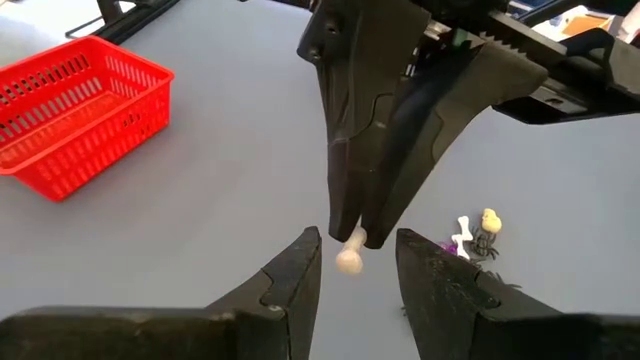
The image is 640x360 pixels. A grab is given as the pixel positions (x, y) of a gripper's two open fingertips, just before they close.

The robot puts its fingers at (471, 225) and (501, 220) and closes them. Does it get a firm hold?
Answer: Yes

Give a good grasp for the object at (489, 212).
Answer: [[475, 238], [496, 206]]

